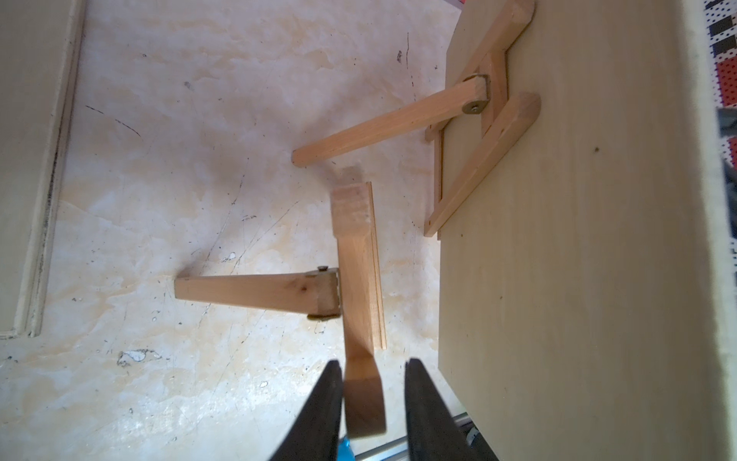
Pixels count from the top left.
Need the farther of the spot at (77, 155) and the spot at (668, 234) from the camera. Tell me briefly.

The spot at (77, 155) sits farther back.

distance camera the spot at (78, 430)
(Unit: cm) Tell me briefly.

Depth: 22.8 centimetres.

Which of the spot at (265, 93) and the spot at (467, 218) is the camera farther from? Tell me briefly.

My answer is the spot at (265, 93).

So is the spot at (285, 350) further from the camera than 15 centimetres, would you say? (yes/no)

Yes.

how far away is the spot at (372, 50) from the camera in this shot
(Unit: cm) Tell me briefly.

Approximately 41.2 centimetres.

